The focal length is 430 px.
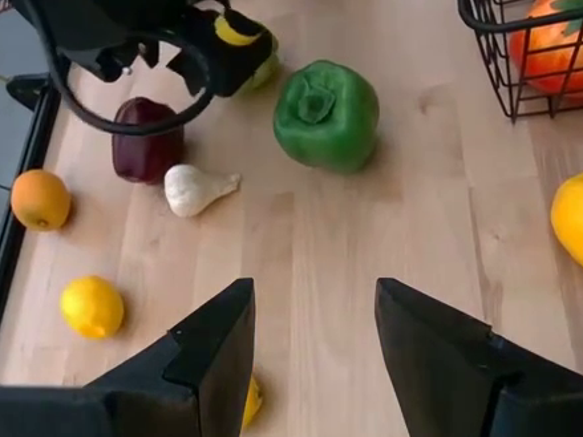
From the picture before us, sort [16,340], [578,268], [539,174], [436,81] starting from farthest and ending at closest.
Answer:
1. [16,340]
2. [436,81]
3. [539,174]
4. [578,268]

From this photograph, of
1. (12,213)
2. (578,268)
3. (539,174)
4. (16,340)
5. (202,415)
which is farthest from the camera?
(12,213)

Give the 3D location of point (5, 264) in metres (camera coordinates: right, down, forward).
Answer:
(-0.332, 0.054, 0.484)

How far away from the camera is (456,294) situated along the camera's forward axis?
30.2 centimetres

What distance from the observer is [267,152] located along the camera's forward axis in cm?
41.3

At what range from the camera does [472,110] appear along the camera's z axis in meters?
0.350

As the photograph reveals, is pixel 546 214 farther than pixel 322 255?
No

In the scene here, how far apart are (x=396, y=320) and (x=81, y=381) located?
1.297 ft

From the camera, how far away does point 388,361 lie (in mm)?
103

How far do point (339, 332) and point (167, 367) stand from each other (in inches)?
10.74

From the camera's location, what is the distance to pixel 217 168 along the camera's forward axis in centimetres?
42.9

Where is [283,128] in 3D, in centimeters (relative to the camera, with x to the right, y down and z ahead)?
(-0.6, -6.8, 32.6)

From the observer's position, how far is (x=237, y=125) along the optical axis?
440 millimetres

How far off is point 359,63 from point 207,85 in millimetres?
168

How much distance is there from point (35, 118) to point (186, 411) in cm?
62.9

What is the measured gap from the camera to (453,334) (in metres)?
0.075

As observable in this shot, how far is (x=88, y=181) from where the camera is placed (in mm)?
497

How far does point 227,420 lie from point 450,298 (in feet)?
0.855

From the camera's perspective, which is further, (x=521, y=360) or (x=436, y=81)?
(x=436, y=81)

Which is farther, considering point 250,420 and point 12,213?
point 12,213

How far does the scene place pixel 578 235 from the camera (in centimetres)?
25.5

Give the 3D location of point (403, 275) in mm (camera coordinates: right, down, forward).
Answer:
(82, 43, 321)

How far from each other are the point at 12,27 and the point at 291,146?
11.068 ft
